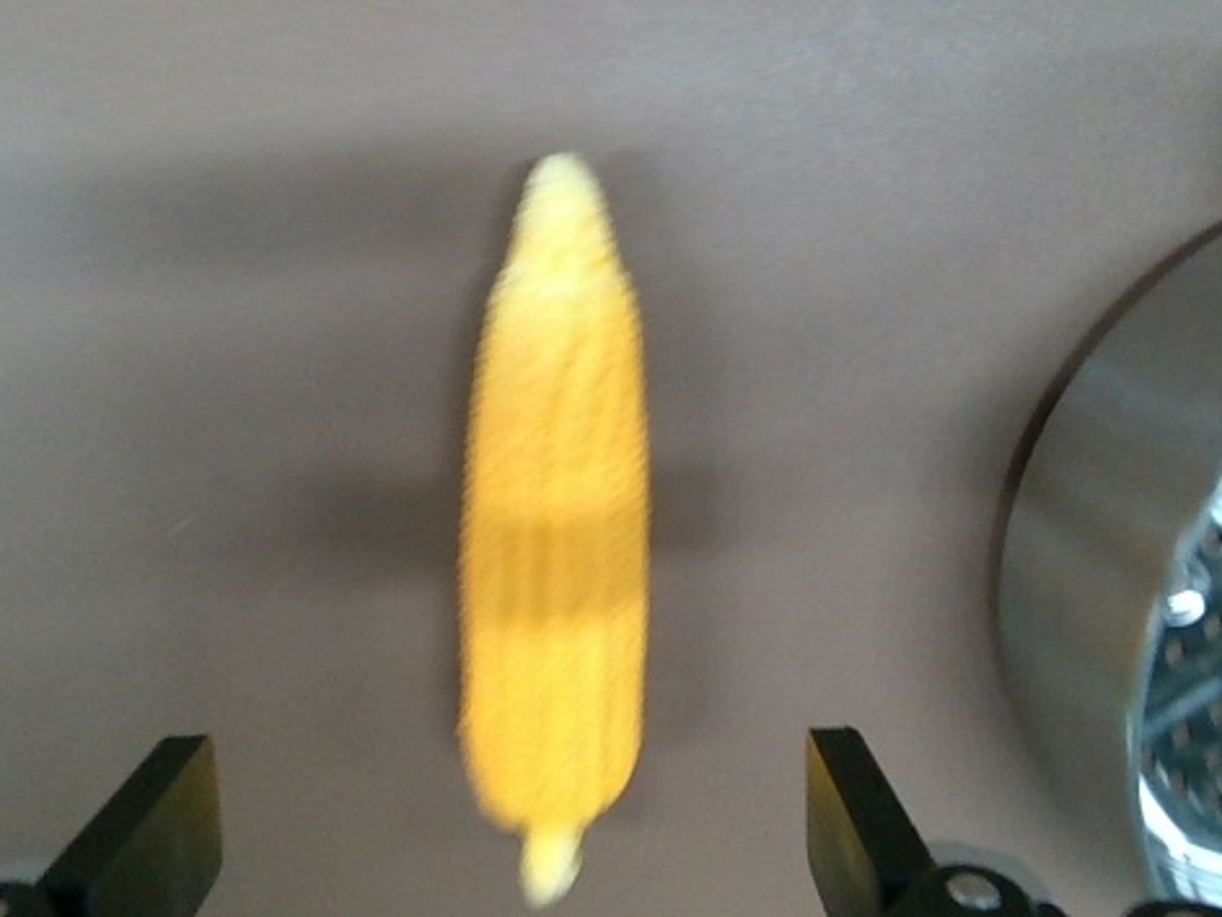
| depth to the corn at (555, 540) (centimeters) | 25 |
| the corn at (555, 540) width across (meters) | 0.05 |
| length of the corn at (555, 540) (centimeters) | 21 |
